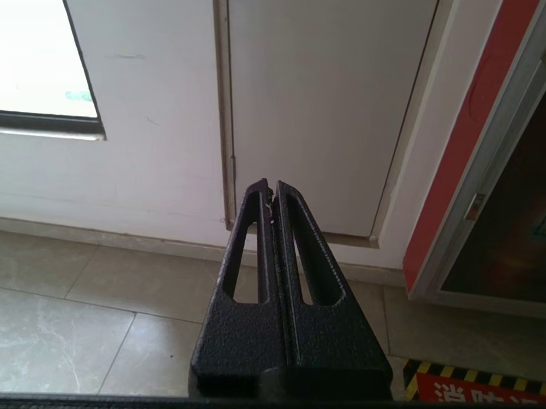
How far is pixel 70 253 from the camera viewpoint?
148.3cm

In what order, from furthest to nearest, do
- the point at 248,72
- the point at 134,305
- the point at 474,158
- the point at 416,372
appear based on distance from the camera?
the point at 134,305 > the point at 416,372 > the point at 248,72 > the point at 474,158

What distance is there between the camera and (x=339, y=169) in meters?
1.19

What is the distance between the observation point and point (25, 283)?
1.36 metres

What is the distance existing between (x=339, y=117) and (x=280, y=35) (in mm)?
282

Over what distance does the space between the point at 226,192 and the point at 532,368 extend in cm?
111.9

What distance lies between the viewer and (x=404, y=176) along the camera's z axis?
1.14 meters

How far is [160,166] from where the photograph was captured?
4.041 ft

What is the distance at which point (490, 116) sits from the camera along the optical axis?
0.82m

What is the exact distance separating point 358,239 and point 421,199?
0.901 ft

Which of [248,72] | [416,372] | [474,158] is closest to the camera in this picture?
[474,158]

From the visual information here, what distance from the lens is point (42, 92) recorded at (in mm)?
1189

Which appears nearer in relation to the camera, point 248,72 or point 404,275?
point 248,72

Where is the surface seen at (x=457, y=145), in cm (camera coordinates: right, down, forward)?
(46.1, -14.8, 97.4)

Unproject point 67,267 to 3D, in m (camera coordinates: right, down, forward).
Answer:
(-0.841, 0.257, 1.430)

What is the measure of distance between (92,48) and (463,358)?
1.47m

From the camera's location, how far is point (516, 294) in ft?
3.72

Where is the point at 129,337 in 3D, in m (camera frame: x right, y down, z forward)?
(-0.492, 0.456, 1.218)

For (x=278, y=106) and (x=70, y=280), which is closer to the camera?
(x=278, y=106)

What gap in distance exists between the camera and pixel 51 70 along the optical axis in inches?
44.58

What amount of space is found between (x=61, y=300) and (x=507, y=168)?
1.46 meters

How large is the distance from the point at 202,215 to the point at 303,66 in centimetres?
64.1

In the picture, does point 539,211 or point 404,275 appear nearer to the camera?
point 539,211
